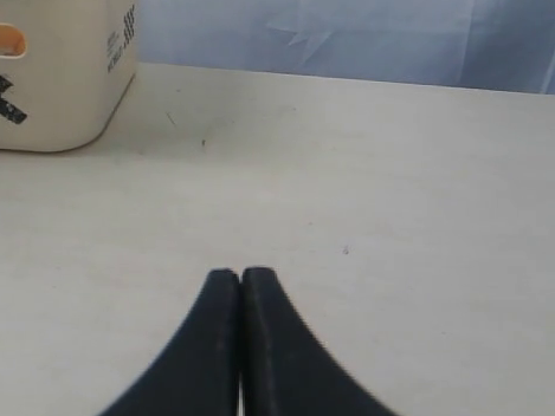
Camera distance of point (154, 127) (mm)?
Roughly 549mm.
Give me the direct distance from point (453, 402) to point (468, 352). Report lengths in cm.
Roughly 3.8cm.
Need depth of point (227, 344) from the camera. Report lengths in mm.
Roughly 89mm.
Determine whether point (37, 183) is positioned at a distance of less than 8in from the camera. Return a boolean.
False
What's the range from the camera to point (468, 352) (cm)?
Roughly 36.0cm.
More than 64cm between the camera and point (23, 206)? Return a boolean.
False
